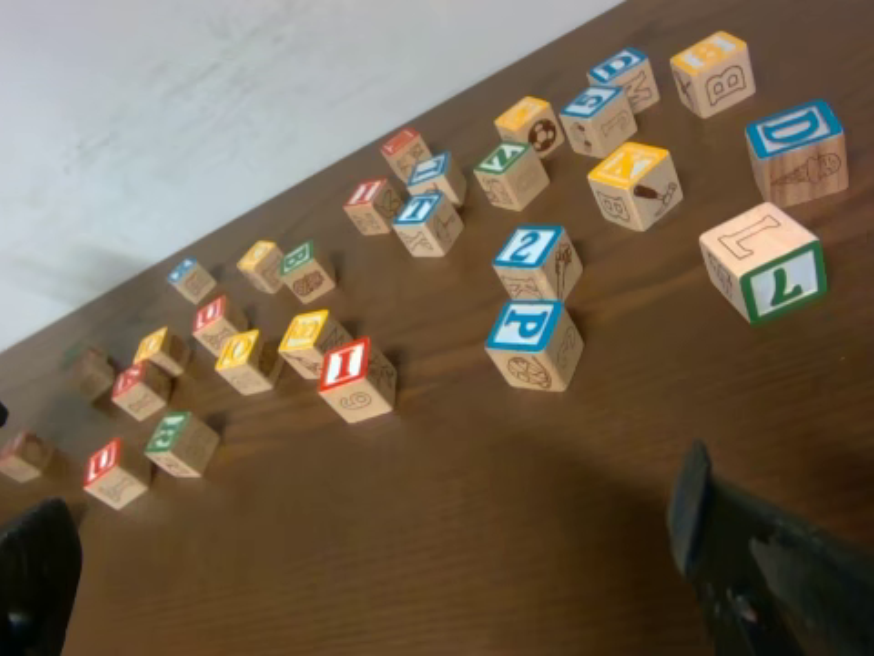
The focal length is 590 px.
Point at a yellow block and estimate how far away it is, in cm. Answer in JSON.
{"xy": [721, 44], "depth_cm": 32.5}
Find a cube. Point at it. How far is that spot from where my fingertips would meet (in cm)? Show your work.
Where the fingertips would meet: pixel (364, 542), depth ≈ 9.5 cm
Cube: pixel (536, 339), depth ≈ 25.7 cm
Forward = object depth − fingertip depth = 25.7 − 9.5 = 16.2 cm
Right of the fingertips ≈ 7.4 cm
Down from the fingertips ≈ -2.9 cm
Straight-line distance = √(forward² + right² + down²) = √(16.2² + 7.4² + (-2.9)²) = 18.0 cm
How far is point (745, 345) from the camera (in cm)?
23.6
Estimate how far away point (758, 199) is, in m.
0.281
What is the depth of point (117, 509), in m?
0.404
